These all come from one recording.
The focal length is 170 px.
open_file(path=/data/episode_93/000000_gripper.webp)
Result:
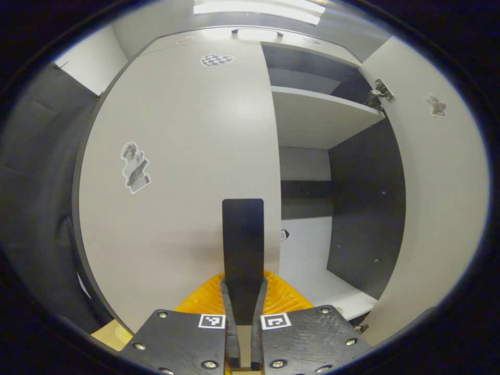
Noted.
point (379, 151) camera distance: 4.6 inches
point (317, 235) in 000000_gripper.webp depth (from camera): 8.3 inches
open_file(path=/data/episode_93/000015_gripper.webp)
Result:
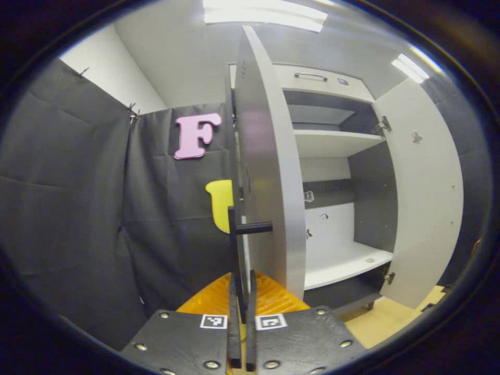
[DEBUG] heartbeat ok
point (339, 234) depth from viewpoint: 11.9 inches
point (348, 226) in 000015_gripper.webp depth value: 12.0 inches
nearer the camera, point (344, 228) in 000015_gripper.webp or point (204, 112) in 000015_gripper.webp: point (344, 228) in 000015_gripper.webp
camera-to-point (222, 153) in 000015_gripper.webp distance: 14.0 inches
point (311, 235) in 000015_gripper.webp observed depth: 12.0 inches
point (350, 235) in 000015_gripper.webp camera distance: 12.0 inches
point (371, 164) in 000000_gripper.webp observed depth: 5.2 inches
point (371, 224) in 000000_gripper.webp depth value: 5.1 inches
